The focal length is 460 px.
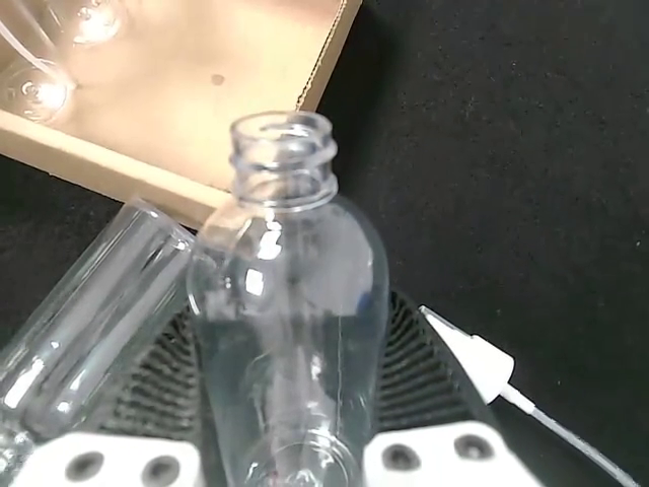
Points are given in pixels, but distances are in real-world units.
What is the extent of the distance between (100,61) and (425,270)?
0.612 feet

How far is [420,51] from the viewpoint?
234 millimetres

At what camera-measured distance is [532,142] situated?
0.729 ft

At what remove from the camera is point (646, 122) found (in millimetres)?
227

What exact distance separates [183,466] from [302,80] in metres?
0.19

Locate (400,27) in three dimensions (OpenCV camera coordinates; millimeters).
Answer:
(42, -109, 237)

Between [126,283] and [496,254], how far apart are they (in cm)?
15.9

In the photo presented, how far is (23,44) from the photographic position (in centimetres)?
22.8

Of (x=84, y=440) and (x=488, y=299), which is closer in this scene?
(x=84, y=440)

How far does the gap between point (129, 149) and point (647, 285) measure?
244 millimetres

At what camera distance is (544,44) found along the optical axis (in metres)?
0.24

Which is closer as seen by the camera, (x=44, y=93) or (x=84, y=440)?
(x=84, y=440)

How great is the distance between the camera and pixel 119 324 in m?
0.18

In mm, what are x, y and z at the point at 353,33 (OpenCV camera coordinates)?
(18, -105, 236)

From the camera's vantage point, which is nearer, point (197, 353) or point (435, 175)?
point (197, 353)

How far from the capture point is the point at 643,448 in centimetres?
18.8

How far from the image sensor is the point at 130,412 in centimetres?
8.6
